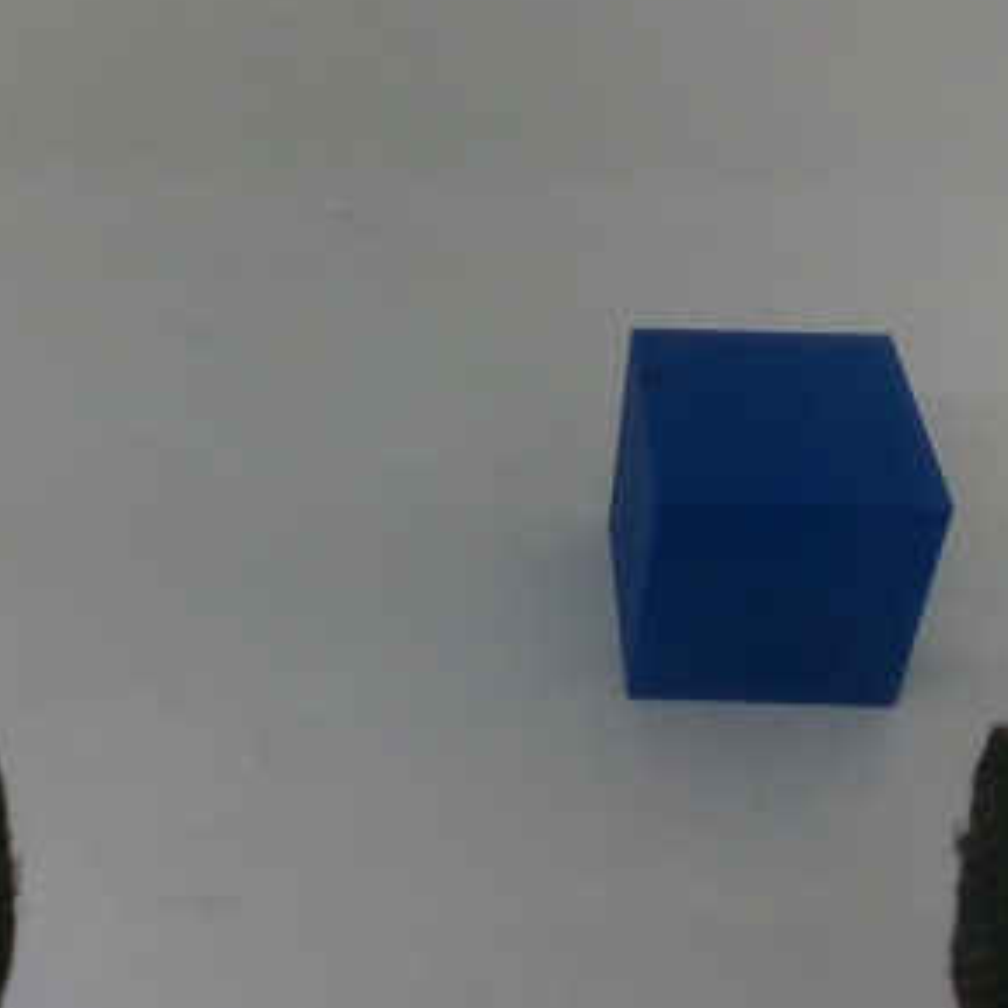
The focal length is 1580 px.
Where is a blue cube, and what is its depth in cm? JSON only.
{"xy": [778, 488], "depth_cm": 27.3}
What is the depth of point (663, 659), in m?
0.298
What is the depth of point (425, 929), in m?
0.266
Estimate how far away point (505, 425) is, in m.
0.370
